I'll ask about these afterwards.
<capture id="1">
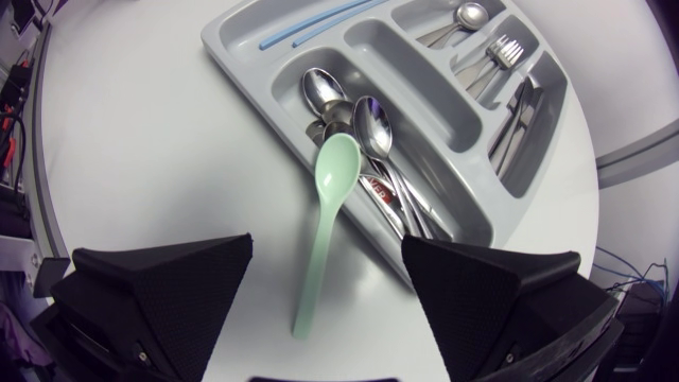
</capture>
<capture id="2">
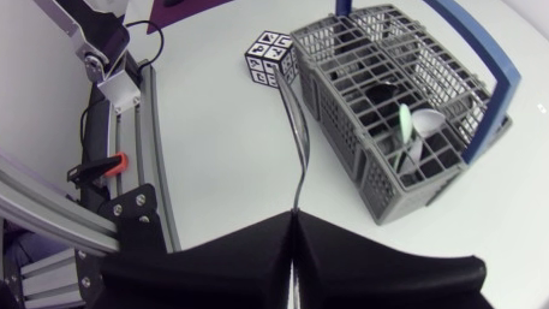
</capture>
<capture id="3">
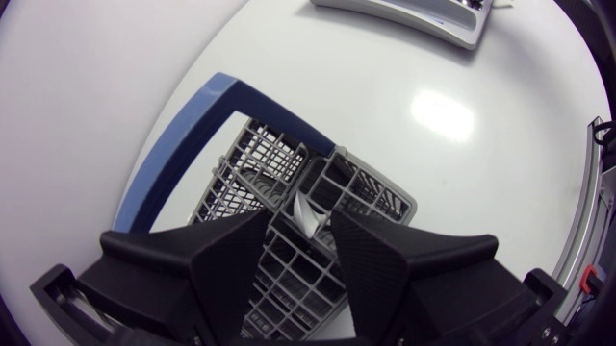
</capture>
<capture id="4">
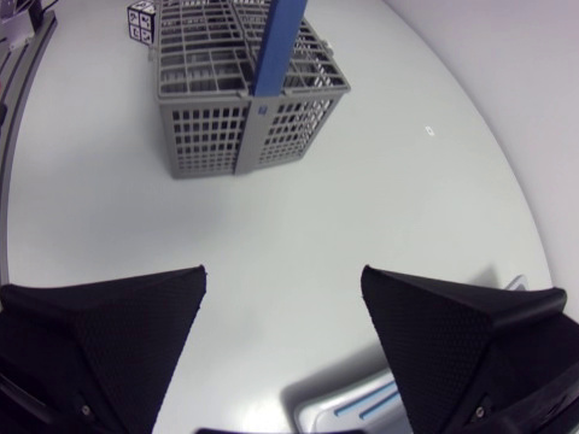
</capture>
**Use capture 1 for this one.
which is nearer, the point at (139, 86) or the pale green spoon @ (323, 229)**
the pale green spoon @ (323, 229)

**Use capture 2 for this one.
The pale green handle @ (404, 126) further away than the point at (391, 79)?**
nope

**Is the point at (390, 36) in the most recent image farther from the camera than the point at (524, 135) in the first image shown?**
yep

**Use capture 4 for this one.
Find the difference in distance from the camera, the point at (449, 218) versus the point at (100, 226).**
12.8cm

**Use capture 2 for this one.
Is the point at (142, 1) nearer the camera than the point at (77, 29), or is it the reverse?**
the point at (77, 29)

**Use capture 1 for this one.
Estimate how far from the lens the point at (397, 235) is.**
16.5cm

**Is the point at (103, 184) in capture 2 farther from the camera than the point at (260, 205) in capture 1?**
yep

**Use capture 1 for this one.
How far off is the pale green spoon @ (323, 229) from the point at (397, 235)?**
6.1cm

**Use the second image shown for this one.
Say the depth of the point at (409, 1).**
48.1cm

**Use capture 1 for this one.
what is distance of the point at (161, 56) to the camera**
18.0cm

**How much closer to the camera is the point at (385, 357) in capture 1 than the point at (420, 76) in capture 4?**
32.9cm

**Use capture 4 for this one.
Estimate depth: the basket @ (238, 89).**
16.9cm

